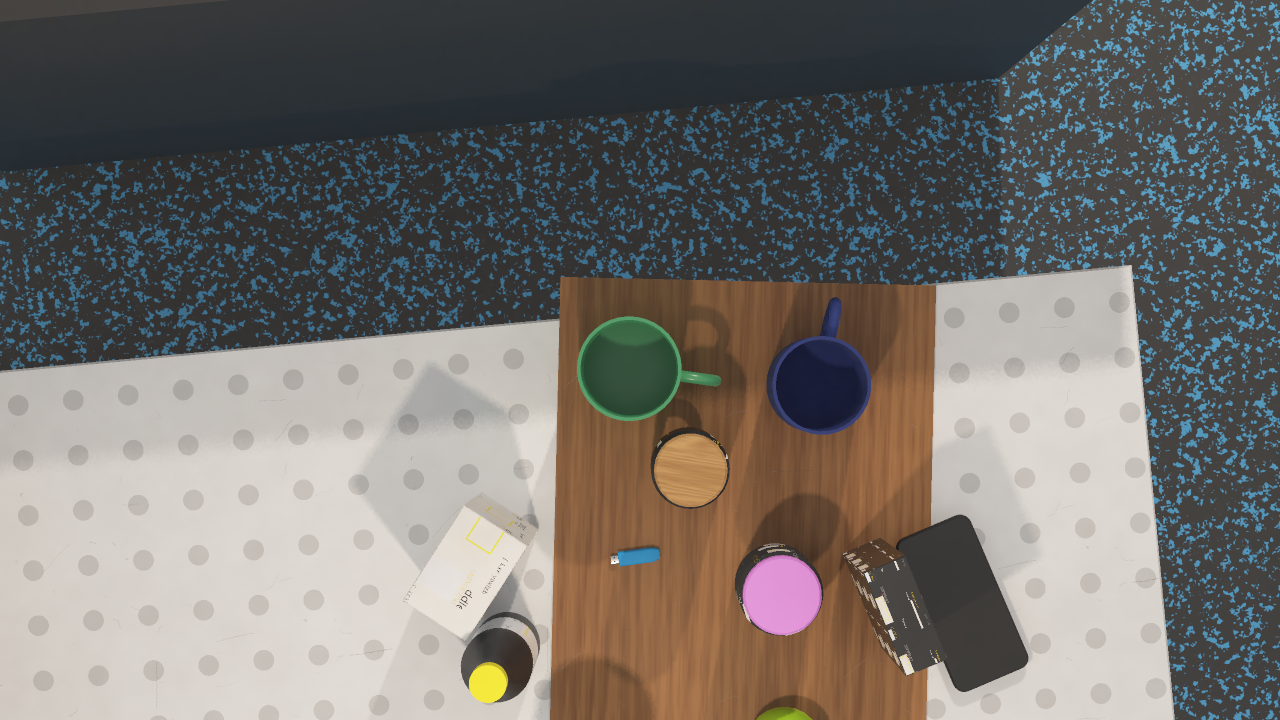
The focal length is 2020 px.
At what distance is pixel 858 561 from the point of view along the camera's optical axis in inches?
68.59

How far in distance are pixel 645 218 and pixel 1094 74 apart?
57.4 cm

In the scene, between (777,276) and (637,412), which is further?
(777,276)

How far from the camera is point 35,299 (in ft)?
8.086

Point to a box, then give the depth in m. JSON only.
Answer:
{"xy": [470, 565], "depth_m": 1.664}

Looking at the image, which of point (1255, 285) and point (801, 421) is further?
point (1255, 285)

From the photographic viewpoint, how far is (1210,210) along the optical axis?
8.076 ft

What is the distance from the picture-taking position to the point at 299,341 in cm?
246.4

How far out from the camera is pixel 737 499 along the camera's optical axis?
1841mm

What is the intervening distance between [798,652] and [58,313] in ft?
3.625

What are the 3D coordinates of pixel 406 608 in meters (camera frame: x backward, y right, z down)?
(-1.844, -0.213, 0.227)

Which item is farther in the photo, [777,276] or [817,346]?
[777,276]

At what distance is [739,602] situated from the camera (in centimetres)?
176.8

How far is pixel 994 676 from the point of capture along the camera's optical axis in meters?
1.832

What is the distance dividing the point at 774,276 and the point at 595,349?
663 millimetres

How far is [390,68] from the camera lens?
195.9 cm

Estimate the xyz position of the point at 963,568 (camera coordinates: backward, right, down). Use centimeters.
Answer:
(-183.2, 29.3, 18.9)

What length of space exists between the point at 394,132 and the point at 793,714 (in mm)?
975
